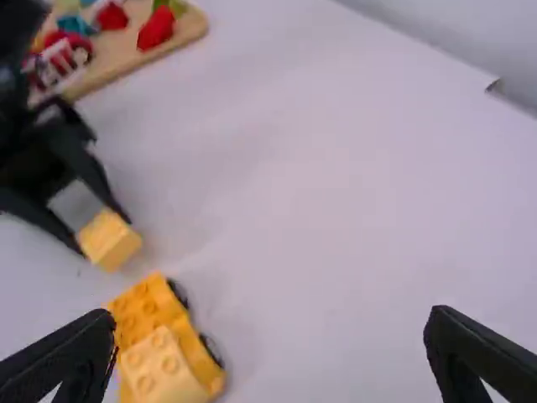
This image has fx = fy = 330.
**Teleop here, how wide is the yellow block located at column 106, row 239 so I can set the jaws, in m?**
0.033

